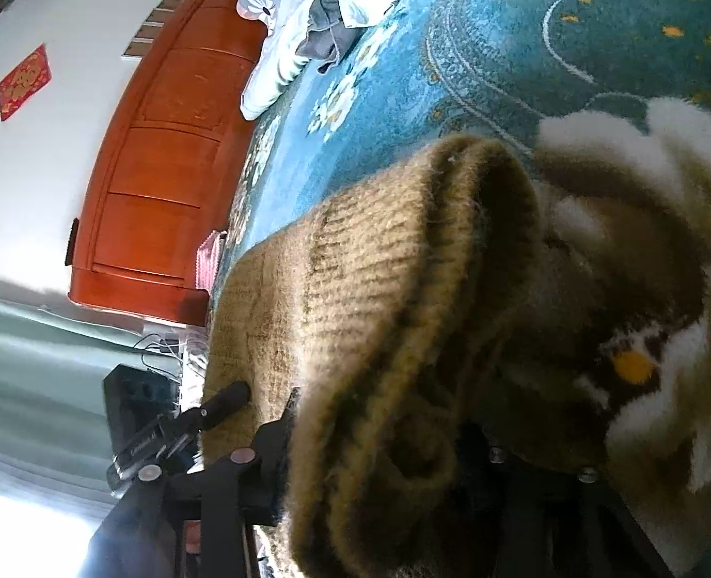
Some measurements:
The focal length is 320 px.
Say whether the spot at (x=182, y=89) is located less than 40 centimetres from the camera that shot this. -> No.
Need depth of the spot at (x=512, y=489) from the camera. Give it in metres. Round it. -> Approx. 0.06 metres.
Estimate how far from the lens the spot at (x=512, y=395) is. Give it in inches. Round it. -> Approx. 4 inches.
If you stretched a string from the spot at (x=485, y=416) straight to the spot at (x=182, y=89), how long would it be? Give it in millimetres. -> Approx. 1358 millimetres.
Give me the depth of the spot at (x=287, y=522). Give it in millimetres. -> Approx. 60 millimetres.
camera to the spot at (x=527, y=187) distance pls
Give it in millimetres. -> Approx. 78 millimetres.
